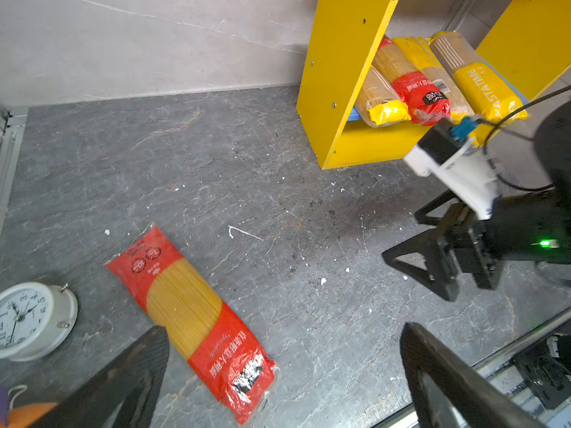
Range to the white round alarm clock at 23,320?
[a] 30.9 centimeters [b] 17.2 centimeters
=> [a]
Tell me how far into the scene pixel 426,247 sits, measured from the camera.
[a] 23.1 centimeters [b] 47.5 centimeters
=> [a]
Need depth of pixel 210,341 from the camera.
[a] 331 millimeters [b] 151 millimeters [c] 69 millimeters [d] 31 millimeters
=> [a]
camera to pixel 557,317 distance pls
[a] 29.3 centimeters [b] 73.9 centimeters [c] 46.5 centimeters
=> [c]
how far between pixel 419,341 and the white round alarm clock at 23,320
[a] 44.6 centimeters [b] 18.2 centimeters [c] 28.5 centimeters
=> [a]
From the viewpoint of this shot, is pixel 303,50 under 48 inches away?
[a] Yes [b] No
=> [a]
